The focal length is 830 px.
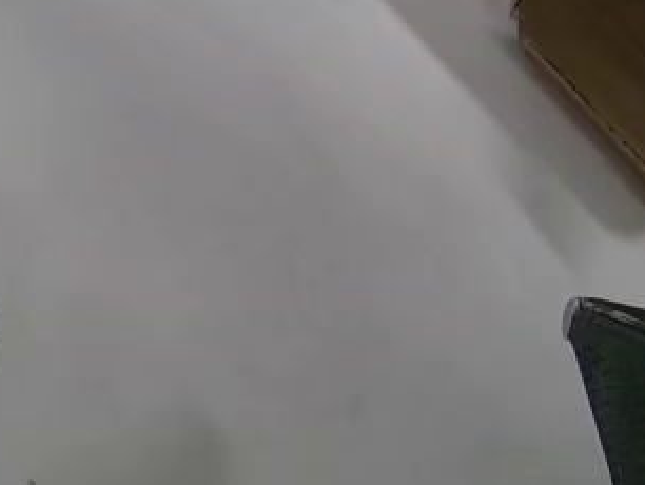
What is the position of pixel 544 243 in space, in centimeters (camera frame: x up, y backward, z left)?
(0.0, -16.4, -4.1)

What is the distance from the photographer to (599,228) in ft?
0.561

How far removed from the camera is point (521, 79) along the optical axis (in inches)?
7.13

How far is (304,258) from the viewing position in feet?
0.481

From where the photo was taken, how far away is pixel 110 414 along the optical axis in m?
0.125

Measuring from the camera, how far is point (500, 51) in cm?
18.1

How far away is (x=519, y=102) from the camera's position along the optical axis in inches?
7.08

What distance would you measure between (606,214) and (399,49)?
5.2 centimetres

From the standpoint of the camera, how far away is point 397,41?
171mm

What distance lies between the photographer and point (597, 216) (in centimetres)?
17.3

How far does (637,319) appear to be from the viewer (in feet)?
0.305

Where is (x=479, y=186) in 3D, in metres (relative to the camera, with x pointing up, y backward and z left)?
(0.011, -0.166, -0.030)

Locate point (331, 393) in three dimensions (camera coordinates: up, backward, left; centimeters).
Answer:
(-2.5, -13.8, -0.1)
